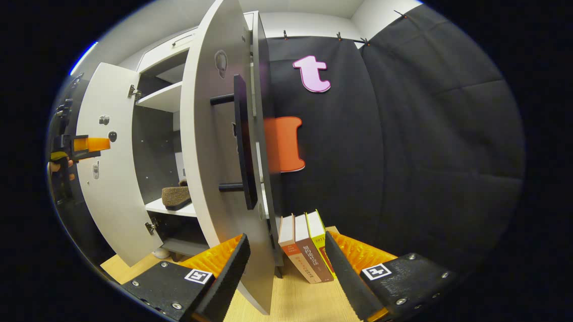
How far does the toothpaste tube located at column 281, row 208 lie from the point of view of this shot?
toothpaste tube not visible

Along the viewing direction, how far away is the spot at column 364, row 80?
around 30.3 in

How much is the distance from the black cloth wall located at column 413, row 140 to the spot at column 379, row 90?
around 15.6 in

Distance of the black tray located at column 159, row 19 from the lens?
no black tray in view

